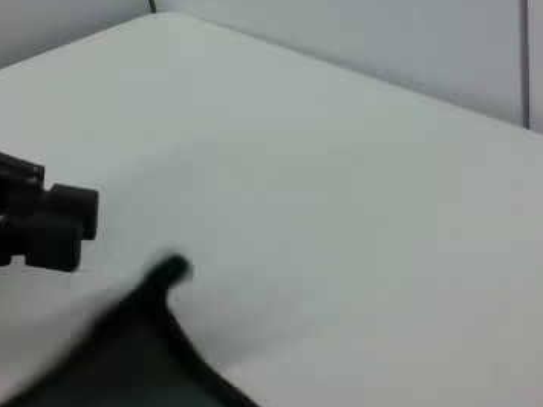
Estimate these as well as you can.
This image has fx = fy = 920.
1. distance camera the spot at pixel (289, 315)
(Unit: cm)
It's about 39.6cm away.
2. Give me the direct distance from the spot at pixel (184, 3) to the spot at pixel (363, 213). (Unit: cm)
My estimate is 36.3cm.
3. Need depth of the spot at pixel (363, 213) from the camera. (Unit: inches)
Approximately 18.1in.
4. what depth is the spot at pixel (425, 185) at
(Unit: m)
Somewhere near 0.475m.
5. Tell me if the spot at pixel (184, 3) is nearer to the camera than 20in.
no
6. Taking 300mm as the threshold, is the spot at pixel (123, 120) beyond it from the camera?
yes
